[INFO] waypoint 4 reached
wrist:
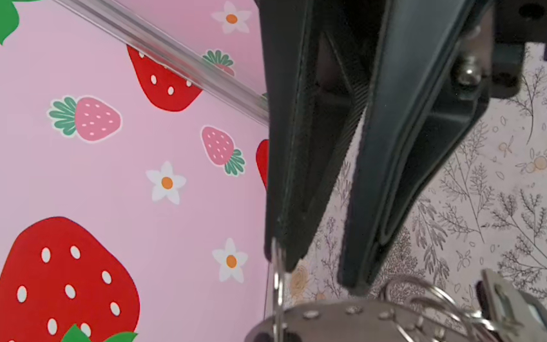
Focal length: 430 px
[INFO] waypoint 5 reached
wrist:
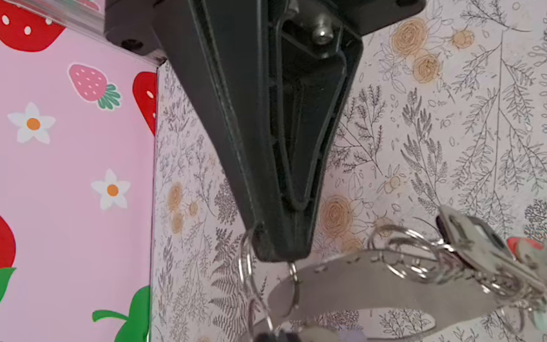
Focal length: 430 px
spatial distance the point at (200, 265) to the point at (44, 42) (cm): 43.2
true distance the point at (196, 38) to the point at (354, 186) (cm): 33.0
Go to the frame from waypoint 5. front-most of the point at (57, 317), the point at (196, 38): point at (196, 38)
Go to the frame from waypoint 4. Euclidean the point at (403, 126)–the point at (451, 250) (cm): 39.3
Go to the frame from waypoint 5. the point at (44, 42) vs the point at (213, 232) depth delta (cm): 11.5
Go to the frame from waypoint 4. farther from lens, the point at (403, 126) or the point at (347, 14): point at (347, 14)
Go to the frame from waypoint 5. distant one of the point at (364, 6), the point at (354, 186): point at (354, 186)
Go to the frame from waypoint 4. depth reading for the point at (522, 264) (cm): 39.4
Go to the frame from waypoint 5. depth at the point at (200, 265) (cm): 58.5
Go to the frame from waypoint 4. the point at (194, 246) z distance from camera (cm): 65.3
